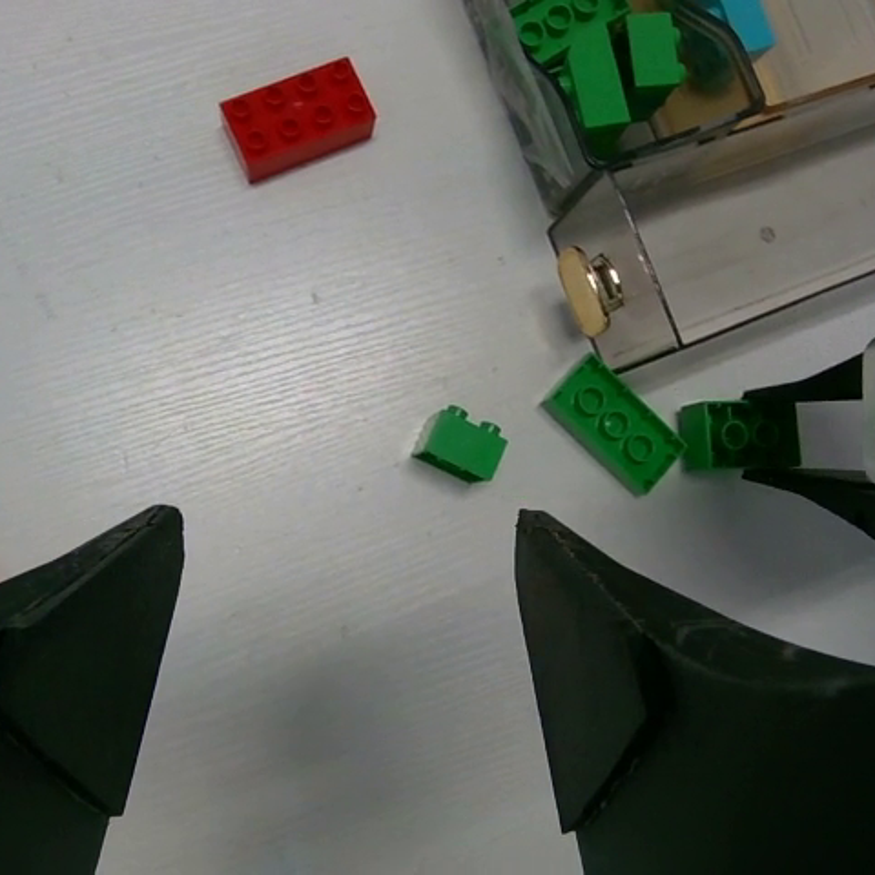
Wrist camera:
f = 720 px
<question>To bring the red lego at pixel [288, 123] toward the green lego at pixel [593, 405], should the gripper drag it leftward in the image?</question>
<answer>no</answer>
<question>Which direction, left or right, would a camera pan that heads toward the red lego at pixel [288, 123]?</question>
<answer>left</answer>
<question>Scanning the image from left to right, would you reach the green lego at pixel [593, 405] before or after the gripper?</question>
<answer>after</answer>
